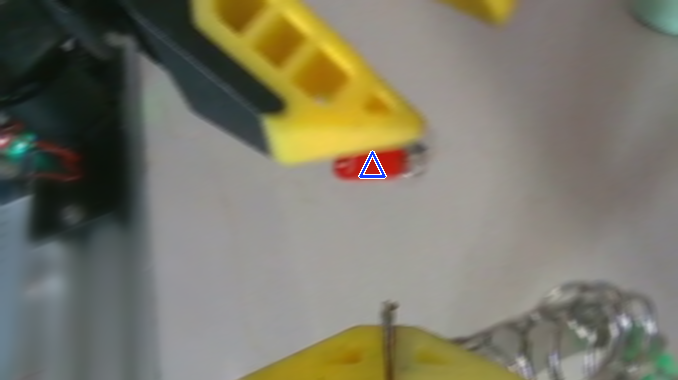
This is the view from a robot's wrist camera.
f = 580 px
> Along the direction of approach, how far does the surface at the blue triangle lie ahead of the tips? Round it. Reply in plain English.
25 cm along the approach axis.
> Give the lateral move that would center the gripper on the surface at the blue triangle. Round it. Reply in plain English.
My estimate is 1 cm left.
